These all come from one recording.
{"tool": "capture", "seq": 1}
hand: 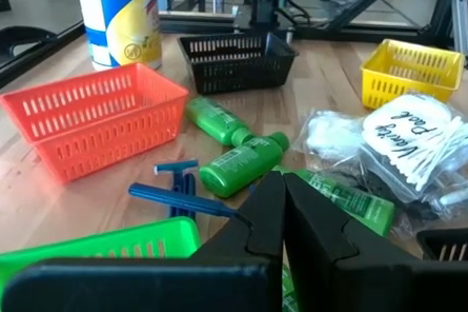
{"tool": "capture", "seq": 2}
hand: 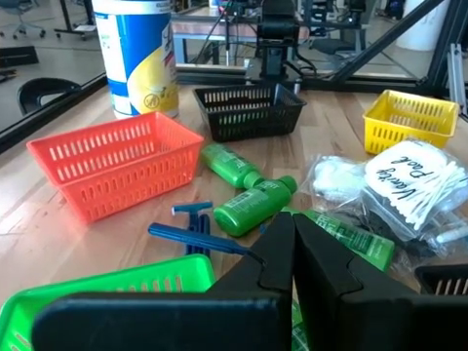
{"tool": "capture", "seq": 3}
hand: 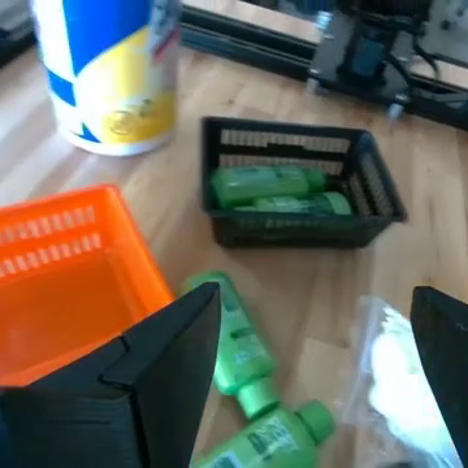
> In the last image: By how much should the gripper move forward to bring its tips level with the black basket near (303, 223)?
Approx. 21.1 cm.
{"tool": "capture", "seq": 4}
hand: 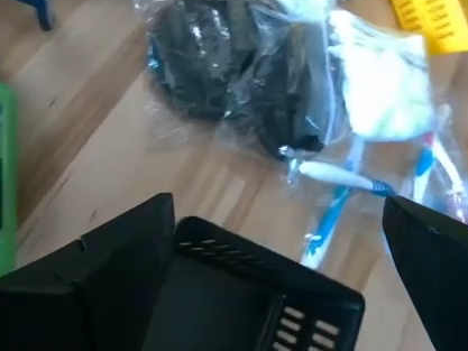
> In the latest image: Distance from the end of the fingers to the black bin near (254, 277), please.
About 10.9 cm straight-line.
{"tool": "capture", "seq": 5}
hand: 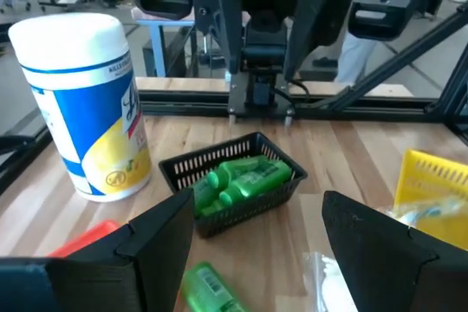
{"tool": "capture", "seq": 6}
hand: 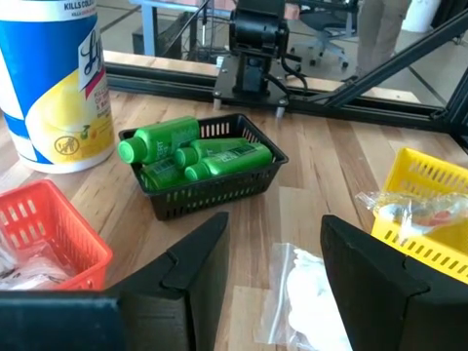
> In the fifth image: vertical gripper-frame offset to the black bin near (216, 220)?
That's 11.1 cm down, gripper frame.
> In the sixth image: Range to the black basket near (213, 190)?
Roughly 31.9 cm from the viewpoint.
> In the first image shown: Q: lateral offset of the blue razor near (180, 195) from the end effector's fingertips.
Probably 7.0 cm to the left.
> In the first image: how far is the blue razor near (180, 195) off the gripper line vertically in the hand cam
8.9 cm down in the tool frame.
